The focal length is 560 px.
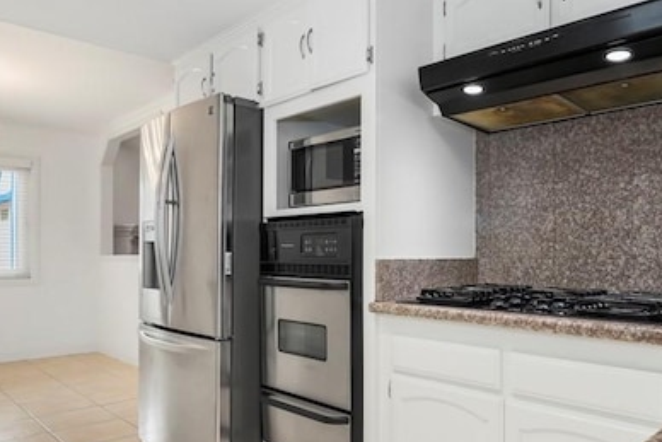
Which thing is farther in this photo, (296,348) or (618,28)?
(296,348)

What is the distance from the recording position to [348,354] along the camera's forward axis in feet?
7.01

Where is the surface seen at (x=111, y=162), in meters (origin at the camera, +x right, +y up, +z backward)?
(-2.28, 0.60, -6.26)

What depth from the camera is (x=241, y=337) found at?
8.39ft

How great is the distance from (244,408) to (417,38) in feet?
5.84

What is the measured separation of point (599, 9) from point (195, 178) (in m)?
1.82

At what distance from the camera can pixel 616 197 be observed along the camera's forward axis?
2.03m

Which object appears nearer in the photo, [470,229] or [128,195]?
[470,229]

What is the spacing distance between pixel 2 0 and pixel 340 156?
167cm

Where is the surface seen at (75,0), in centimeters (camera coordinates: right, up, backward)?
(-111, 97, -269)

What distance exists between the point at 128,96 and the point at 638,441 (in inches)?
180

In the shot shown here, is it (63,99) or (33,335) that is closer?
(63,99)

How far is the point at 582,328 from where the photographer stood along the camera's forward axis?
4.65ft

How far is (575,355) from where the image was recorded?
146cm

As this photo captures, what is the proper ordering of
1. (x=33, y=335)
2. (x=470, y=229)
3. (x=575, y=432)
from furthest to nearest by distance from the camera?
(x=33, y=335)
(x=470, y=229)
(x=575, y=432)

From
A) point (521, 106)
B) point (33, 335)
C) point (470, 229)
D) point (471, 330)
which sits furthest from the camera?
point (33, 335)

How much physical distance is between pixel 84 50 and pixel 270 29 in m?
1.67

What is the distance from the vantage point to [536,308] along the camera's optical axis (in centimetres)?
164

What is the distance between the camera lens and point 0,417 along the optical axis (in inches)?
155

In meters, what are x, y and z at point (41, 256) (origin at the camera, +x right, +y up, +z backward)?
(-2.89, -0.38, -6.02)

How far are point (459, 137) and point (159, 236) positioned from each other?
1.55 meters

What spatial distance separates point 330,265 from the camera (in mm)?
2247

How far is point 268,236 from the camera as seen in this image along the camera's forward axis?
8.59 ft
